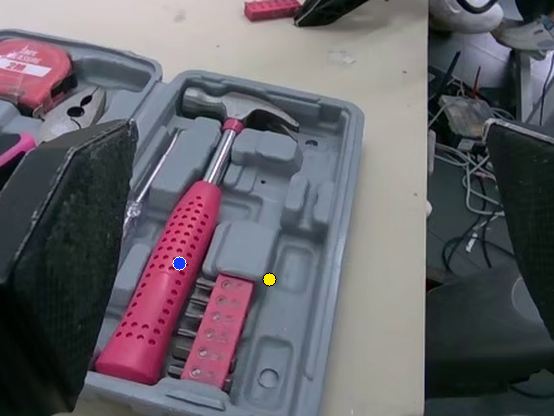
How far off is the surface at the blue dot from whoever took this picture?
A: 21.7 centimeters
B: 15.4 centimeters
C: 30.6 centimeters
A: 21.7 centimeters
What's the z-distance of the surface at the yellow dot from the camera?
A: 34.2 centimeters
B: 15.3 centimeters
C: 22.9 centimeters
C: 22.9 centimeters
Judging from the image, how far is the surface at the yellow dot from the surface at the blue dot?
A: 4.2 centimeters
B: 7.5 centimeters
A: 4.2 centimeters
